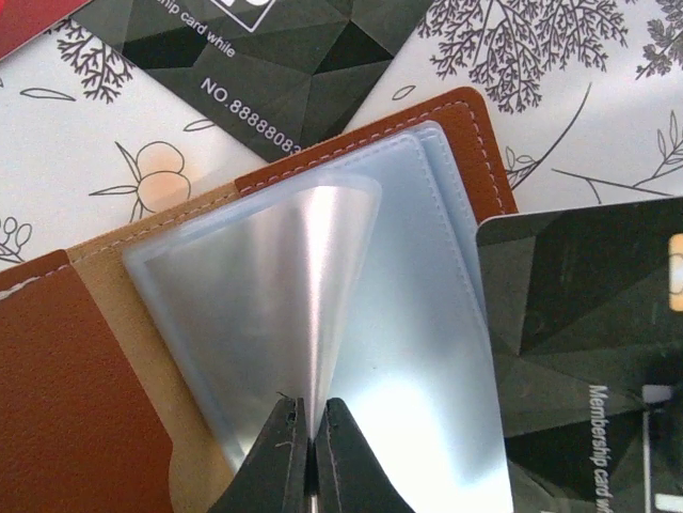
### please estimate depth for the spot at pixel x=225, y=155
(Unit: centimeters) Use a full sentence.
The spot at pixel x=225, y=155 is at a depth of 9.7 cm.

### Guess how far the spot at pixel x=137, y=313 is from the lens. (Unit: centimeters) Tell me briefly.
The spot at pixel x=137, y=313 sits 9.1 cm from the camera.

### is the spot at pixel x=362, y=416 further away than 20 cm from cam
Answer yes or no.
No

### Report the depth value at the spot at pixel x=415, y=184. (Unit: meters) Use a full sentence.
Along the camera's viewing axis, the spot at pixel x=415, y=184 is 0.097 m out.

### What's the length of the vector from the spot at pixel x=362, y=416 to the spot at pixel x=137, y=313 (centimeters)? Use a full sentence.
In the real scene, the spot at pixel x=362, y=416 and the spot at pixel x=137, y=313 are separated by 5.2 cm, point to point.

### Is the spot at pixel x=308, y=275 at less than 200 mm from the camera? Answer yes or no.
Yes

